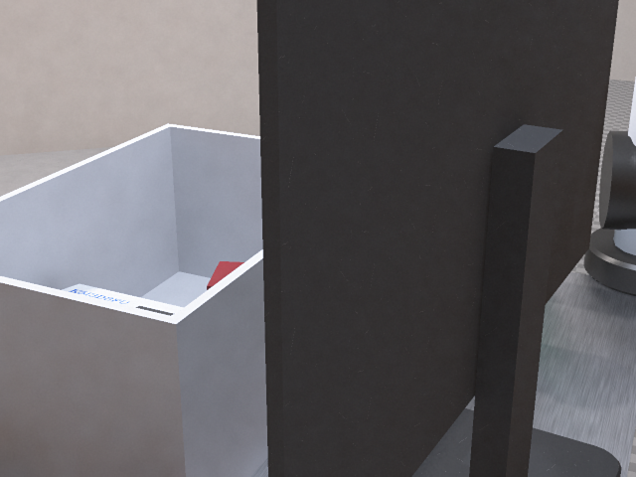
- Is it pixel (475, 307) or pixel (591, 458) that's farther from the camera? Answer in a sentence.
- Of pixel (475, 307) and pixel (591, 458), the one farther from the camera is pixel (591, 458).
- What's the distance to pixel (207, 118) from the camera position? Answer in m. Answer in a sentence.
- Pixel (207, 118) has a depth from the camera of 3.840 metres.
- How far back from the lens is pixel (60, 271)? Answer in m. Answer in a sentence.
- From the lens, pixel (60, 271) is about 0.868 metres away.
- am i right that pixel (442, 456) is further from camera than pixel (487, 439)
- Yes
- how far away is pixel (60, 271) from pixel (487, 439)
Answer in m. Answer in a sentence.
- The distance of pixel (487, 439) from pixel (60, 271) is about 0.439 metres.
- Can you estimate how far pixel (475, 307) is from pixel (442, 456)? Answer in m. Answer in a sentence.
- From pixel (442, 456) to pixel (475, 307) it is 0.187 metres.
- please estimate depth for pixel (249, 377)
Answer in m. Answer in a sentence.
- Pixel (249, 377) has a depth from the camera of 0.687 metres.
